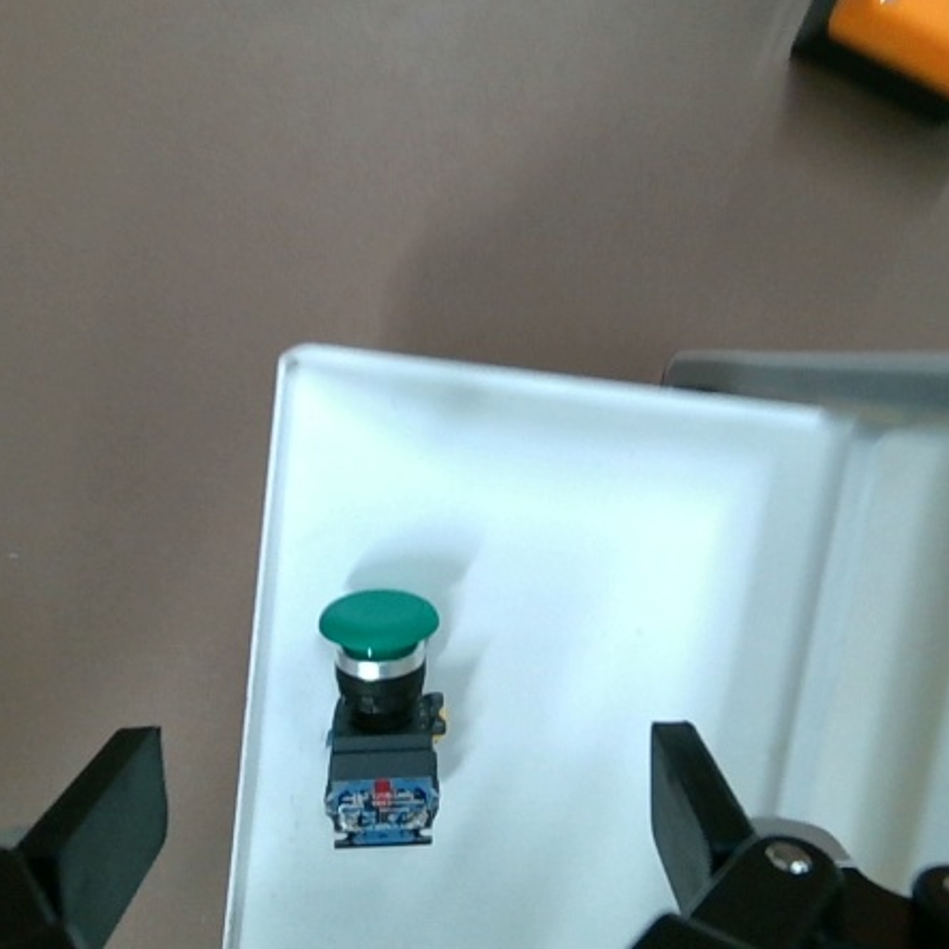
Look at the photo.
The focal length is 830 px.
### Left of the end effector or right of it, where's the button at column 375, row 716?
left

### If we only count the gripper's forward direction, how far is the button at column 375, row 716 from the fingertips (cm)? Spell it out.
ten centimetres

